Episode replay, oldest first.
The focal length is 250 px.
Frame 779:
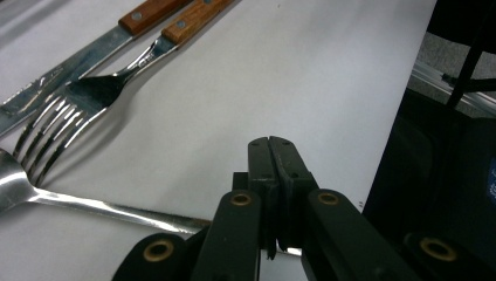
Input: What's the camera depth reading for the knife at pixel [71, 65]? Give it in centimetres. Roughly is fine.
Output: 14 cm
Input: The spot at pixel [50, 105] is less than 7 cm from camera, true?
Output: No
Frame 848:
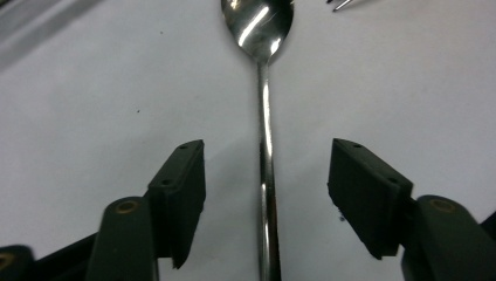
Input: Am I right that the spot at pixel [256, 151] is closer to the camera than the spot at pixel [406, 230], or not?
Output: No
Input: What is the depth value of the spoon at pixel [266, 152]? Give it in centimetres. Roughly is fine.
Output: 13 cm
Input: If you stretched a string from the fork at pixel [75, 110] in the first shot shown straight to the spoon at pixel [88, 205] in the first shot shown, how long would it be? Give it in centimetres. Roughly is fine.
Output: 4 cm
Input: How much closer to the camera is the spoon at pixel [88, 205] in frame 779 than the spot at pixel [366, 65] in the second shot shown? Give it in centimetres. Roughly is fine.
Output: 2 cm
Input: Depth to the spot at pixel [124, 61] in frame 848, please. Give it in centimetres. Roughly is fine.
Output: 13 cm
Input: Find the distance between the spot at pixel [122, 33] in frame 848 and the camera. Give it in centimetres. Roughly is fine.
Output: 13 cm
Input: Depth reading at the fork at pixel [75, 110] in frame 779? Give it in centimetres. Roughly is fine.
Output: 12 cm
